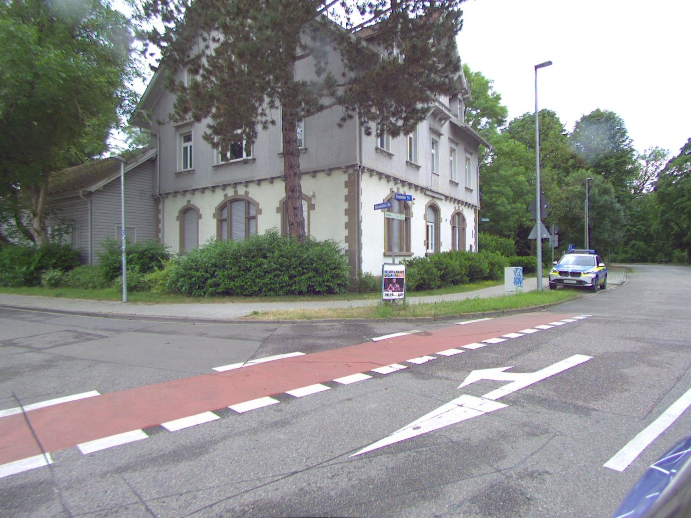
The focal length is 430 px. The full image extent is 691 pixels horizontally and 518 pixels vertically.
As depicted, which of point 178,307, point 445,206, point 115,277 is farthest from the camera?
point 445,206

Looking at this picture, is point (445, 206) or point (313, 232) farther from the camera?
point (445, 206)

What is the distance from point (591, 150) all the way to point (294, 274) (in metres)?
56.8

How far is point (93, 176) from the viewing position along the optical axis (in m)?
22.2

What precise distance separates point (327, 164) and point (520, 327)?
1035 cm

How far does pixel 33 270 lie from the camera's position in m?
19.3

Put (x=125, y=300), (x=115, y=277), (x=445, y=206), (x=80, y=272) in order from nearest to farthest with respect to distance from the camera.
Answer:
(x=125, y=300)
(x=115, y=277)
(x=80, y=272)
(x=445, y=206)

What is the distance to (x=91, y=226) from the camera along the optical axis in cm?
2056

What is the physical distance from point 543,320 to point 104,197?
2053 centimetres

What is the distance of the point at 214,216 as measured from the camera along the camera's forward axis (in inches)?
819

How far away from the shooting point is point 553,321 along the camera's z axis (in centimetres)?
981

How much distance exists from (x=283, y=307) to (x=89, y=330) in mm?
4779

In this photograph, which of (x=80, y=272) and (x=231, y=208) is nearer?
(x=80, y=272)

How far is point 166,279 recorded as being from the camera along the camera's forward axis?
14.7 metres

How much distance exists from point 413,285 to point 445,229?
9483mm

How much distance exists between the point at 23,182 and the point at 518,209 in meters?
34.2

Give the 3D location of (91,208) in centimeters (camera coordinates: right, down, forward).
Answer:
(-1261, -242, 2055)

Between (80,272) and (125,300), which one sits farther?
(80,272)

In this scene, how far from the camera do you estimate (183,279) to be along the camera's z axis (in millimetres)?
13631

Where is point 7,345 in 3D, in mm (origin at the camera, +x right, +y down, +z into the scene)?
(-6273, 1547, 7614)

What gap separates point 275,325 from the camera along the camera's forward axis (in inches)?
376

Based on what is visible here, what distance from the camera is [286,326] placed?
30.9 ft

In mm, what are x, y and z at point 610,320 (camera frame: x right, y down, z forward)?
(5922, 1323, 10010)
